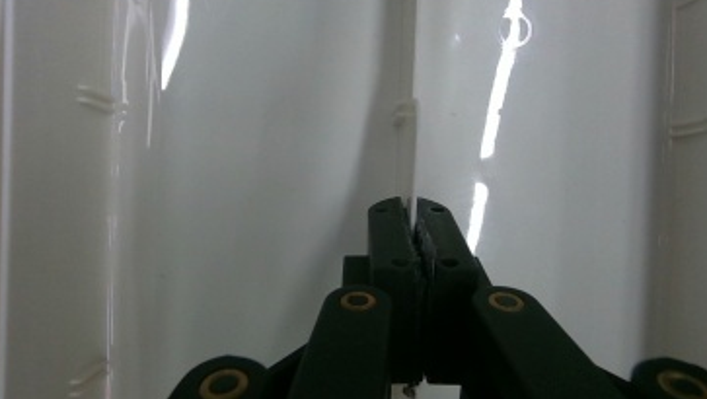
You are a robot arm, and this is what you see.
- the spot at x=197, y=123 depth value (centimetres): 12
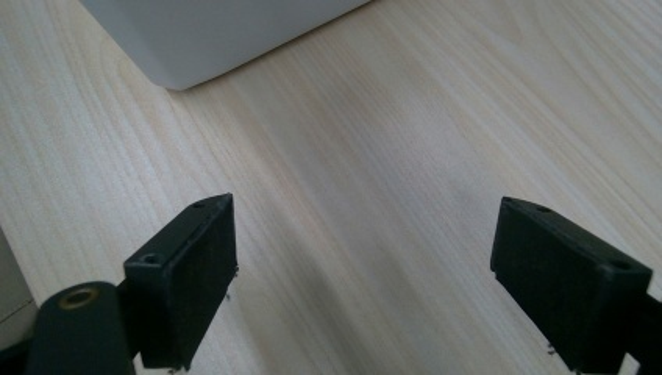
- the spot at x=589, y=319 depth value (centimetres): 7
